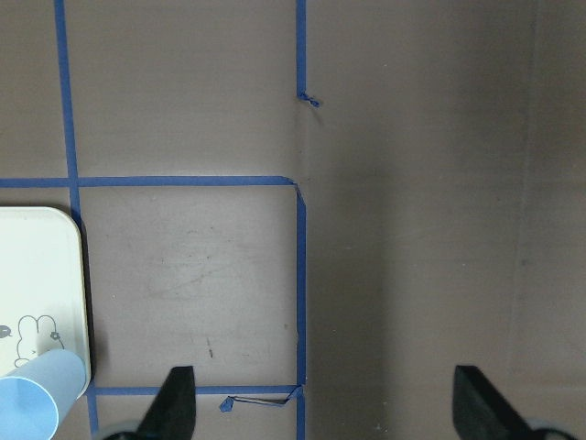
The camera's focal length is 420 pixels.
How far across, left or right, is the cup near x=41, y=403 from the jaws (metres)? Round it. left: 0.29
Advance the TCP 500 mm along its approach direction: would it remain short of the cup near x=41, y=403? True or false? false
